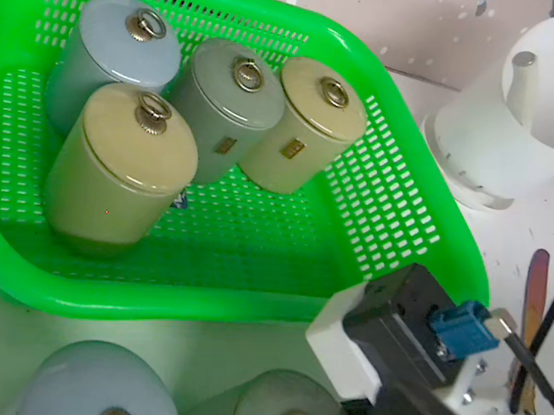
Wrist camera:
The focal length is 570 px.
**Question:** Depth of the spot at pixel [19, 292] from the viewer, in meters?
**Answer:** ~0.252 meters

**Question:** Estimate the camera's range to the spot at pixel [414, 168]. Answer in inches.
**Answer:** ~19.7 inches

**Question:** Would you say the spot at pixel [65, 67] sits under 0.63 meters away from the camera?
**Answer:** Yes

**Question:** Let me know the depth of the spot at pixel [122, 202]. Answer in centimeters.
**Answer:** ~33.1 centimeters

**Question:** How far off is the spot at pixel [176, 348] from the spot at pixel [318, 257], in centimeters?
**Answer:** ~15.9 centimeters

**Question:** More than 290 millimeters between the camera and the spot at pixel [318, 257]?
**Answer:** Yes

